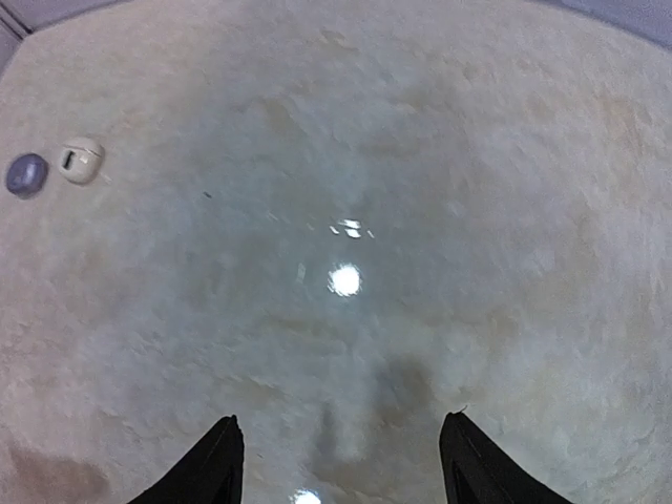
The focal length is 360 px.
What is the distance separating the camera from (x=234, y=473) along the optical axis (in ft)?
0.273

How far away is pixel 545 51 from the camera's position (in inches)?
11.07

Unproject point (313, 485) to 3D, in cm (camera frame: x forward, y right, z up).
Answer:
(21.8, -1.7, -16.8)

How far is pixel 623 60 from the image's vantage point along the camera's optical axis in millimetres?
275

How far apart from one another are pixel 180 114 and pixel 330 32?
16.4 cm

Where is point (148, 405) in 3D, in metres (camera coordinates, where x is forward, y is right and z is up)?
(0.240, -0.151, -0.124)

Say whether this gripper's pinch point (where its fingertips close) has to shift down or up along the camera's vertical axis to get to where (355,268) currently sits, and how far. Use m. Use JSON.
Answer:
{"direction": "up", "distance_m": 0.040}

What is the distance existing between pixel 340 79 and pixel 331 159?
0.080m

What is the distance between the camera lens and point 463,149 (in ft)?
0.865

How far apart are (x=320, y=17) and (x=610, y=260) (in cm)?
35.0

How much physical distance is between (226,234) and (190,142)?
97mm

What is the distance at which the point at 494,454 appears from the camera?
0.221 feet

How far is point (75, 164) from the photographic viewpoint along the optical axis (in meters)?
0.273

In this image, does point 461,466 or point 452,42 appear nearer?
point 461,466

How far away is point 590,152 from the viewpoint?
0.254 m

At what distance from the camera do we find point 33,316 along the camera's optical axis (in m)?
0.267

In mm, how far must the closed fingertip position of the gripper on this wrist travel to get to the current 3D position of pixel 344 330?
149

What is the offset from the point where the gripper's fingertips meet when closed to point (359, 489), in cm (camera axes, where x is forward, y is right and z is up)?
(12.2, 1.5, -11.7)

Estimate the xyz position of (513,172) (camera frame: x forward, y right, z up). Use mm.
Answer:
(256, 140, 62)

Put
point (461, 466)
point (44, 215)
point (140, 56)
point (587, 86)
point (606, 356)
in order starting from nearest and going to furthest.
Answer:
1. point (461, 466)
2. point (606, 356)
3. point (587, 86)
4. point (44, 215)
5. point (140, 56)

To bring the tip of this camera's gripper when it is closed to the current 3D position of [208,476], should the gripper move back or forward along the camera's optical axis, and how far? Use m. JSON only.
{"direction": "back", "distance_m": 0.027}

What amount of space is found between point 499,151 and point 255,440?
0.948 feet

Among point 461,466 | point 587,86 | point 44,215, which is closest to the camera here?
point 461,466

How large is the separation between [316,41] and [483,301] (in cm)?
27.3

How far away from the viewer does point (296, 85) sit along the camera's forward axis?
29.0cm

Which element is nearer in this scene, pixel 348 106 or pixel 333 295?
pixel 333 295

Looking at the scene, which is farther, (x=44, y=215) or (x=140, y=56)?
(x=140, y=56)
